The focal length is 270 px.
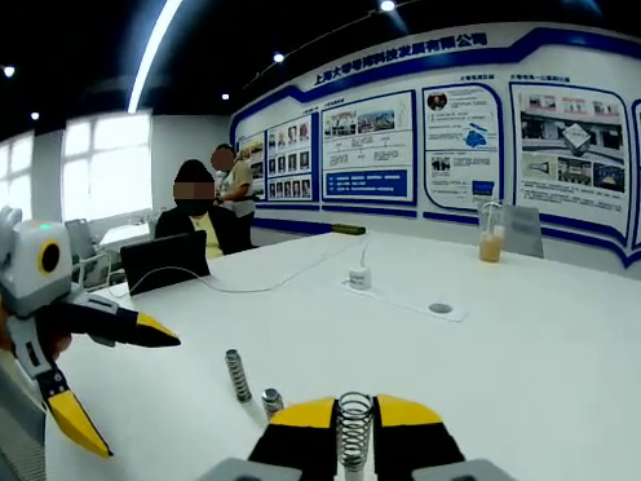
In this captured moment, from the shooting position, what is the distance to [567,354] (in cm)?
22.5

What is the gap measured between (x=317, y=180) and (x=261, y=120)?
1588 millimetres

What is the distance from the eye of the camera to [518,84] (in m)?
1.374

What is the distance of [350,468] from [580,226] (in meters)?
2.128

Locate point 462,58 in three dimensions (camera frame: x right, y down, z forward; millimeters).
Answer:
(1081, -1557, 1652)

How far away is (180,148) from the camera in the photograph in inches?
163.91

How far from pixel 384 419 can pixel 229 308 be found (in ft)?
1.429

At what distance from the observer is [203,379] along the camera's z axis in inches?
10.41

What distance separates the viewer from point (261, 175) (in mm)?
3990

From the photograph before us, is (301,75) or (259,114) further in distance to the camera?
(259,114)

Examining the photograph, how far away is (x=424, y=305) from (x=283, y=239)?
351.0 cm

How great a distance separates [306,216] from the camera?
338.4 centimetres

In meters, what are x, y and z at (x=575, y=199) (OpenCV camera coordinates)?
(1.732, -0.353, 1.243)

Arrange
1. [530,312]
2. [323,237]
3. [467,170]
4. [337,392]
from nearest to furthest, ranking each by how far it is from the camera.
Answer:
[337,392]
[530,312]
[323,237]
[467,170]

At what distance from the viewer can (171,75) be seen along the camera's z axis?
3118 mm

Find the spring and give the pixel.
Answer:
(353, 427)

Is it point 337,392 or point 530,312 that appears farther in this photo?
point 530,312

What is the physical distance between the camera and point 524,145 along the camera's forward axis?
1471 mm
